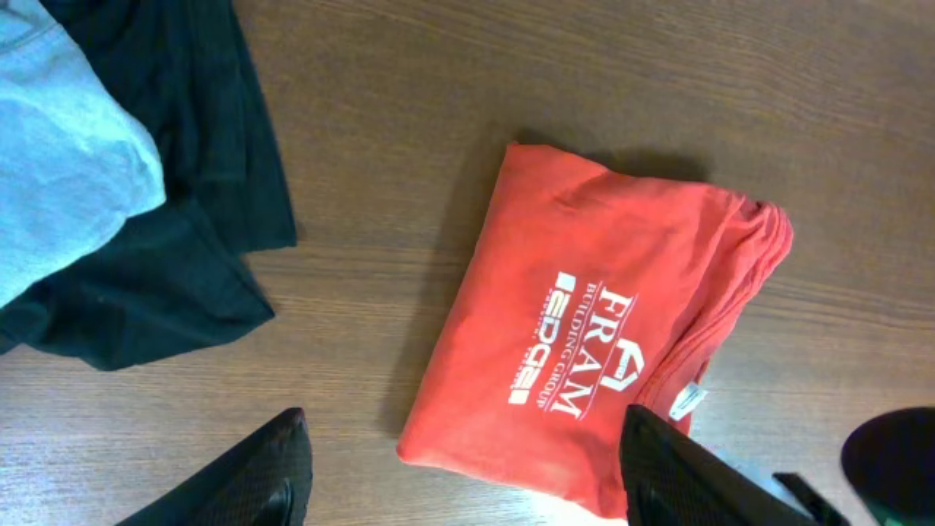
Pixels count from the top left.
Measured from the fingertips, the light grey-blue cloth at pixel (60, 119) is 22 cm away.
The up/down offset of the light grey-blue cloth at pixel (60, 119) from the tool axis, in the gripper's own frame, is 4 cm up.
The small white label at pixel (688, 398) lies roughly 32 cm from the fingertips.
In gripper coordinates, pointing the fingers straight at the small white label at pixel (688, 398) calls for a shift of 17 cm right and 18 cm down.
